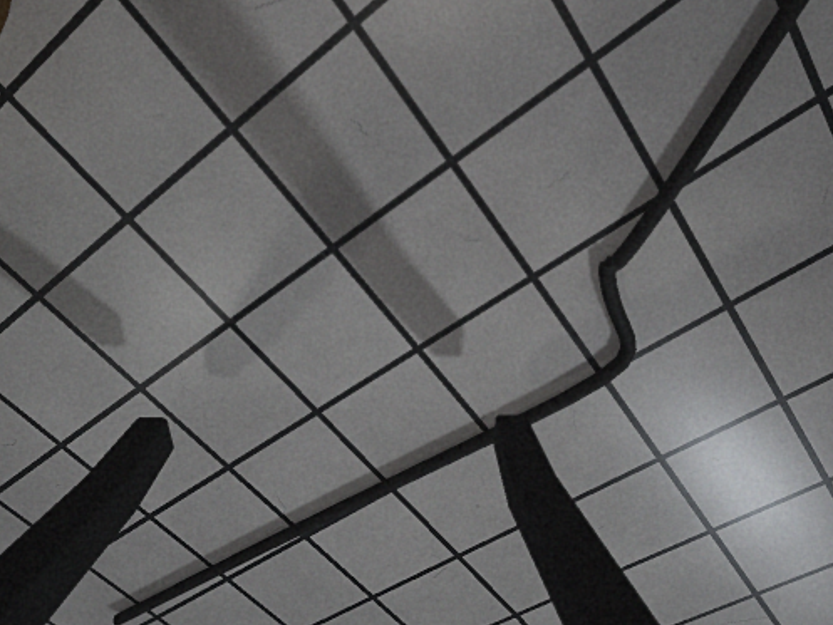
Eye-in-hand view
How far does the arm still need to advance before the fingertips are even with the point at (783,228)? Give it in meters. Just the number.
0.015
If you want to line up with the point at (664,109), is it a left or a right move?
right
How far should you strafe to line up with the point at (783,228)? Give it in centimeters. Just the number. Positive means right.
+11.1
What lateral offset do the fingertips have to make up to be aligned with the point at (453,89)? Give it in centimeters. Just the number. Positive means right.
+2.9
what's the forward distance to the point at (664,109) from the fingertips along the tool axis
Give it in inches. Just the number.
0.6
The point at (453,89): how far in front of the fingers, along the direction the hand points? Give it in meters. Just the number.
0.018
